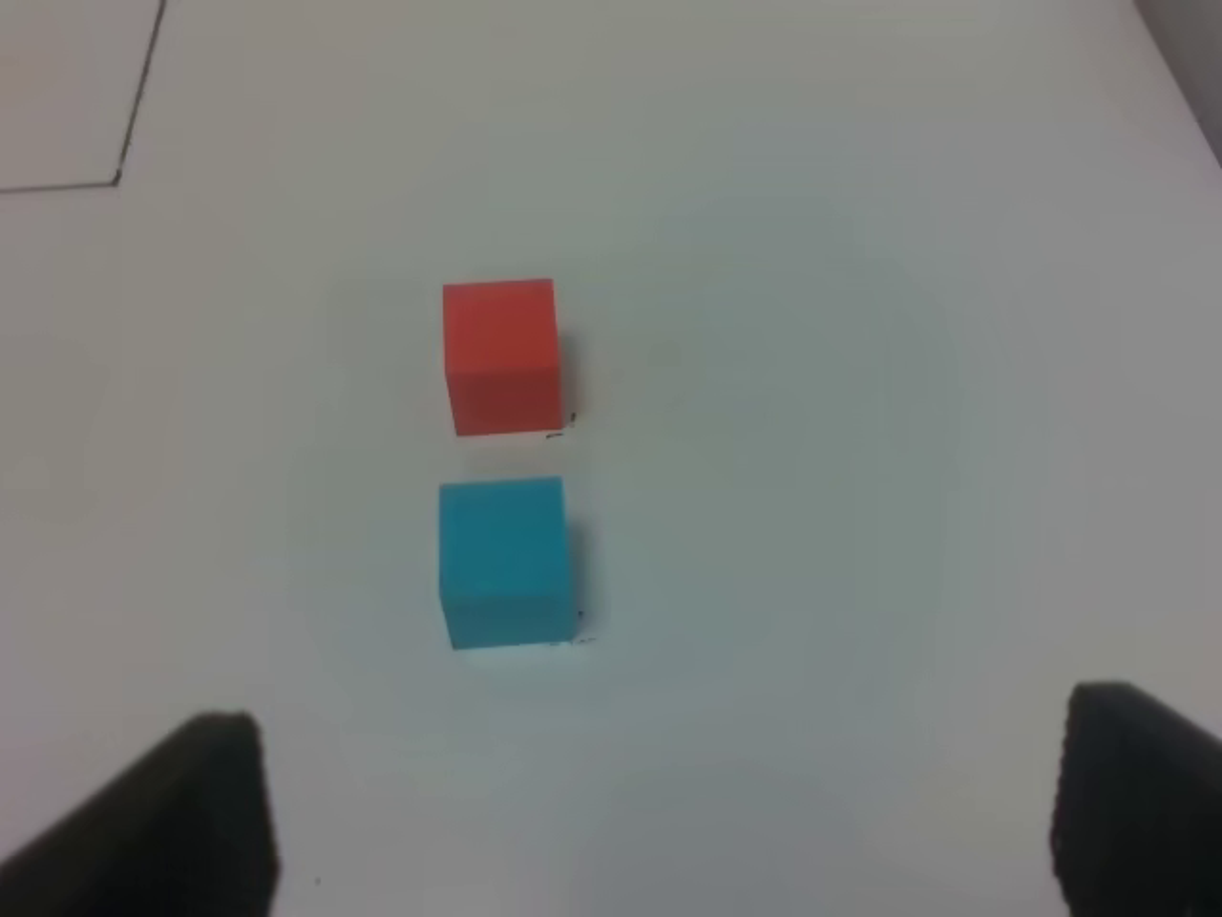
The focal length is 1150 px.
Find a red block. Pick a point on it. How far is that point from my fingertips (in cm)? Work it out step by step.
Where the fingertips would meet: at (651, 760), depth ≈ 12.0 cm
Red block: at (503, 354), depth ≈ 40.2 cm
Ahead = object depth - fingertip depth = 40.2 - 12.0 = 28.2 cm
Right of the fingertips ≈ -4.1 cm
Down from the fingertips ≈ -6.9 cm
Straight-line distance = √(ahead² + right² + down²) = √(28.2² + (-4.1)² + (-6.9)²) = 29.3 cm
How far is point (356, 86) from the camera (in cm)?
54.2
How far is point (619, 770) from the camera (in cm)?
36.0
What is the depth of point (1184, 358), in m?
0.451
